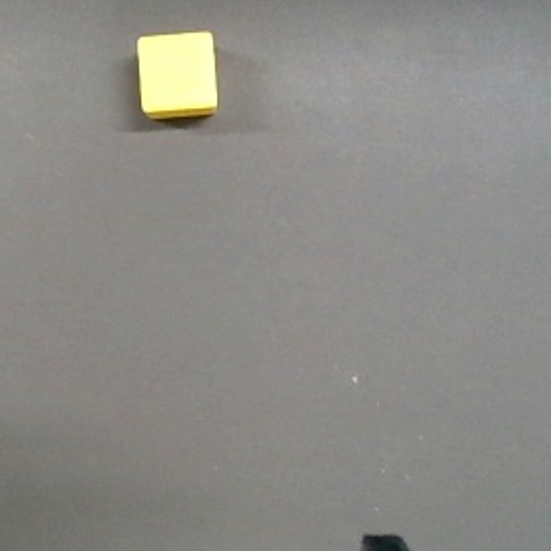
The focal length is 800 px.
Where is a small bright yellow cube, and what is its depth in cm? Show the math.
Position in the image: (175, 64)
Endpoints: (174, 33), (180, 117)
Size in the image = √((180 − 174)² + (117 − 33)²) = 84 px
Real size ≈ 5.4 cm
Depth = focal length × real size ÷ size in the image = 800 × 5.4 ÷ 84 = 51.4 cm
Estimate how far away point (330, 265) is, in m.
0.579
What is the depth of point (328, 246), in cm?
57.7
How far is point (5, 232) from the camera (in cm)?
58.7
